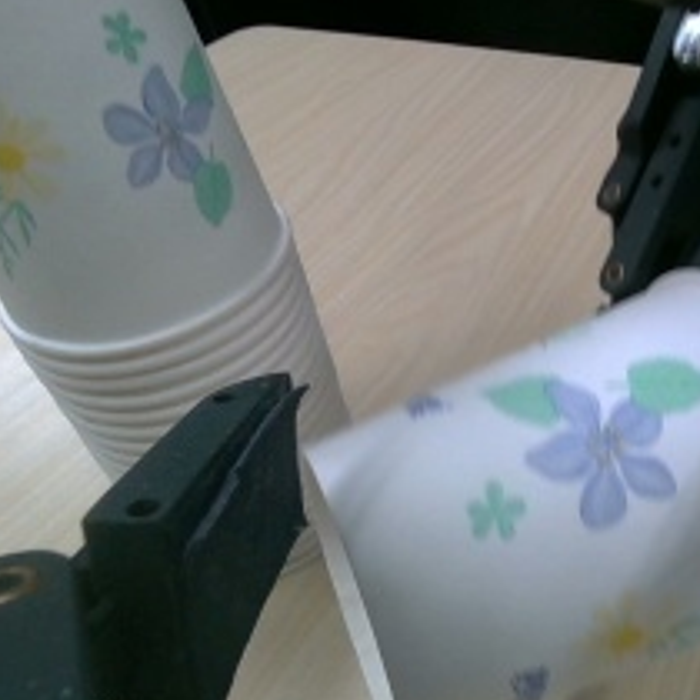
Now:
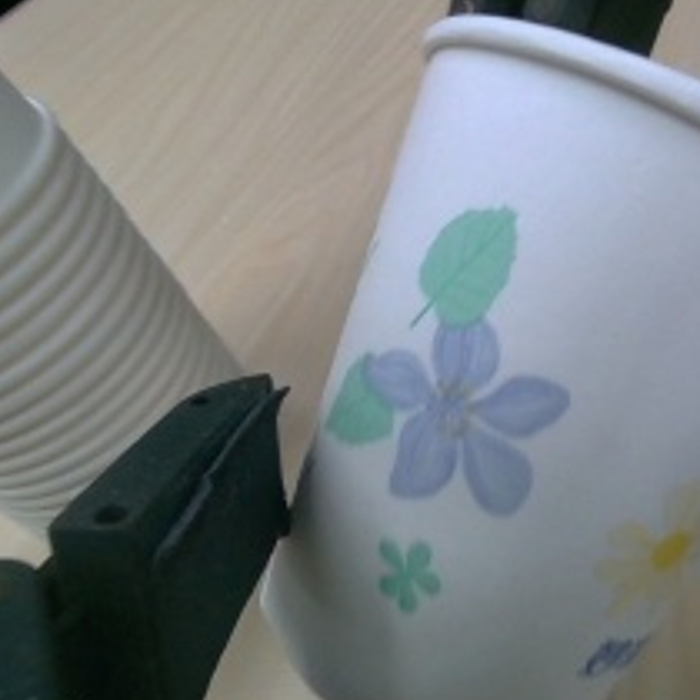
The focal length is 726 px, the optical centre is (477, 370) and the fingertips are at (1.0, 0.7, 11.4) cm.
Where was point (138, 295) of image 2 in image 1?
[311, 365]
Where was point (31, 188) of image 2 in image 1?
[271, 275]
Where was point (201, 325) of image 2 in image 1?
[337, 390]
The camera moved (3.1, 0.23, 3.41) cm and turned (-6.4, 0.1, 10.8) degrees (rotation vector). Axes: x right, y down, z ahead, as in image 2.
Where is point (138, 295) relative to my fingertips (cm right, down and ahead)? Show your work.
In image 1: (311, 365)
Lens distortion: small
Corrected for the turn = (311, 365) rotated by (6.4, -0.1, -10.8) degrees = (303, 316)
Disparity in x = 303 - 138 = 165 px
Pixels from centre = 303 - 477 = -174 px
Depth = (focal length · move right - pixels from centre · move ahead) / disparity = (726 · 3.1 - (-174) · 3.41) / 165 = (2250.6 - (-593.34)) / 165 = 2843.94 / 165 = 17.2 cm
Right of the camera = (x - centre x) · depth / focal length = (138 - 477) · 17.2 / 726 = -8.0 cm
Down from the camera = (y - centre y) · depth / focal length = (295 - 370) · 17.2 / 726 = -1.8 cm
Offset = (right, down, depth) - fingertips = (-8.0, -1.8, 17.2) - (1.0, 0.7, 11.4) = (-9.0, -2.5, 5.8) cm
Is that point where the fingertips would close? no
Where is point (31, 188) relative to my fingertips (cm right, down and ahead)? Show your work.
In image 1: (271, 275)
Lens distortion: small
Corrected for the turn = (271, 275) rotated by (6.4, -0.1, -10.8) degrees = (244, 233)
Disparity in x = 244 - 31 = 213 px
Pixels from centre = 244 - 477 = -233 px
Depth = (focal length · move right - pixels from centre · move ahead) / disparity = (726 · 3.1 - (-233) · 3.41) / 213 = (2250.6 - (-794.53)) / 213 = 3045.13 / 213 = 14.3 cm
Right of the camera = (x - centre x) · depth / focal length = (31 - 477) · 14.3 / 726 = -8.8 cm
Down from the camera = (y - centre y) · depth / focal length = (188 - 370) · 14.3 / 726 = -3.6 cm
Offset = (right, down, depth) - fingertips = (-8.8, -3.6, 14.3) - (1.0, 0.7, 11.4) = (-9.8, -4.3, 2.9) cm
Is that point where the fingertips would close? no
